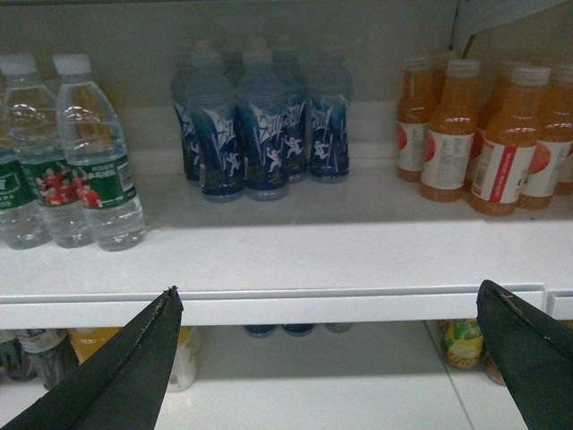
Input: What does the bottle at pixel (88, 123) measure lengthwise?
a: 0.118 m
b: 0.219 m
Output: b
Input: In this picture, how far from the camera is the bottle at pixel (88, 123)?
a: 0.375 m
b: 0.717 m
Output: a
